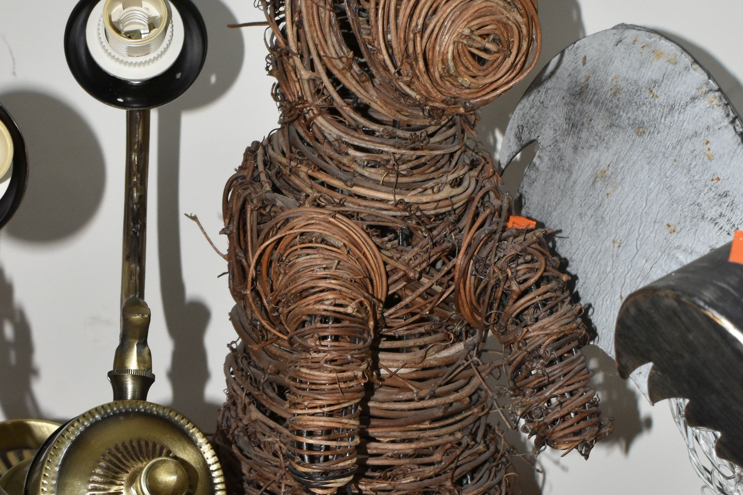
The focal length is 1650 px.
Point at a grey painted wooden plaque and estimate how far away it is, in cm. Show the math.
Position in the image: (634, 164)
Edges: (605, 29), (643, 389)
Apparent span = sqrt((643 - 605)^2 + (389 - 29)^2) = 362 px
Physical span: about 15.1 cm
Distance from the camera = focal length * physical span / apparent span = 1650 * 15.1 / 362 = 68.8 cm
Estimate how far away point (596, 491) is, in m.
0.89
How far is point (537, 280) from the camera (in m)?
0.68
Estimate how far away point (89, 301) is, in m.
0.88
